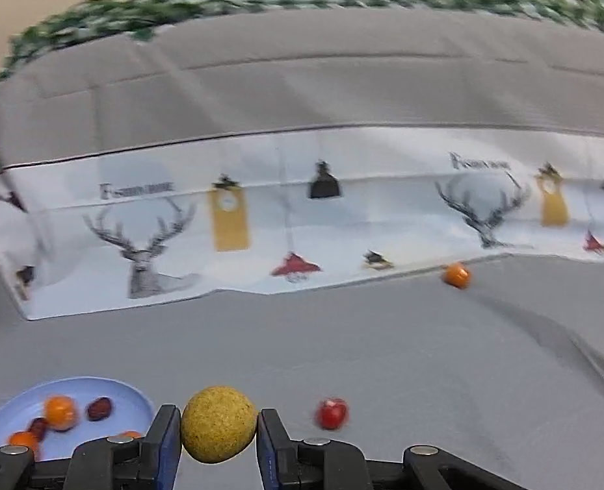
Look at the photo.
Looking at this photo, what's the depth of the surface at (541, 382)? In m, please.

around 0.503 m

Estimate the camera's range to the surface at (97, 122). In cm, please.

around 77.9 cm

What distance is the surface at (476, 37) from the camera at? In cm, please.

around 80.8 cm

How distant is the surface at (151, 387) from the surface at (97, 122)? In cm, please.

around 49.2 cm

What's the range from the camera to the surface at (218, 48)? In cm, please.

around 78.4 cm

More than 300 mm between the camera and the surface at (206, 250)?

yep

